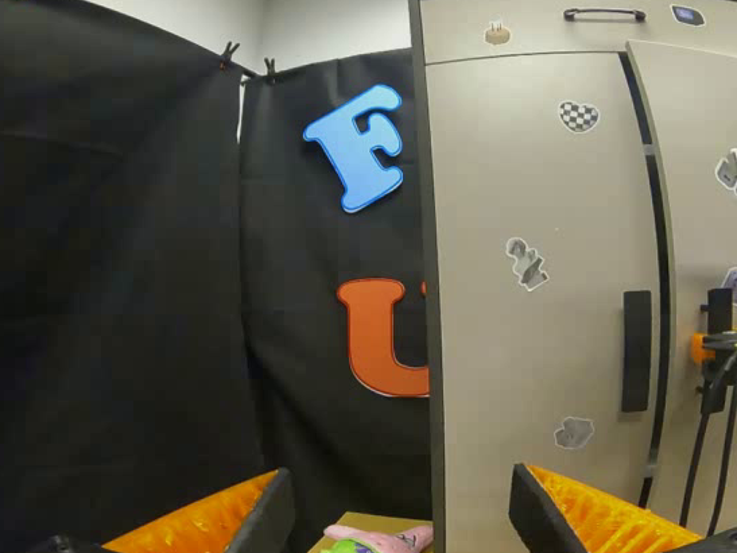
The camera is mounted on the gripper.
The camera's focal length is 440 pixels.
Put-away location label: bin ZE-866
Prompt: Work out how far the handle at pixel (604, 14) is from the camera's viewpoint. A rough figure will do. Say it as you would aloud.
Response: three hundred ninety-nine millimetres

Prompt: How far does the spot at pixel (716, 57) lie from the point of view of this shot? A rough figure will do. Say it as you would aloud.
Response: three hundred forty-seven millimetres

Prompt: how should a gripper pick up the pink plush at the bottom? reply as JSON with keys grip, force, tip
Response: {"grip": "wide grasp around the body", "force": "light", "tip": "it's soft, so close slowly and let it squish a bit before lifting"}

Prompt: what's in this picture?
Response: A robot gripper's view of a beige cabinet with stickers on it, next to black cloth with a blue and an orange letter on it and a pink soft toy below.

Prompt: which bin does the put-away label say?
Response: ZE-866

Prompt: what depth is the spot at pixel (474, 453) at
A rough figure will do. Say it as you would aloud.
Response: four hundred fifty-five millimetres

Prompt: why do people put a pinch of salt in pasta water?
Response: It seasons the pasta as it cooks.

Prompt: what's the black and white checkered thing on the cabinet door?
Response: a heart-shaped sticker

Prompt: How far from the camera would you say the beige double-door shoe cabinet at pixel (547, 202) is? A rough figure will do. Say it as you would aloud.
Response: four hundred twenty-nine millimetres

